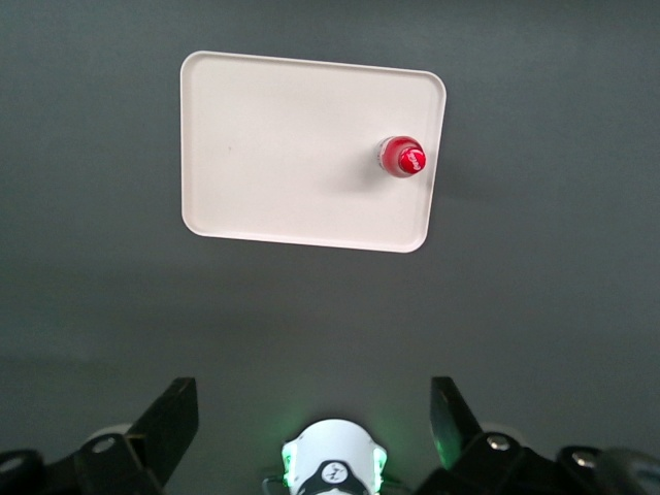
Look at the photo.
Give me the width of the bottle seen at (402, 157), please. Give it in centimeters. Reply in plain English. The bottle seen at (402, 157) measures 5.2 centimeters across.
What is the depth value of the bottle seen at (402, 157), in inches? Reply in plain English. The z-distance from the camera to the bottle seen at (402, 157) is 17.9 inches.
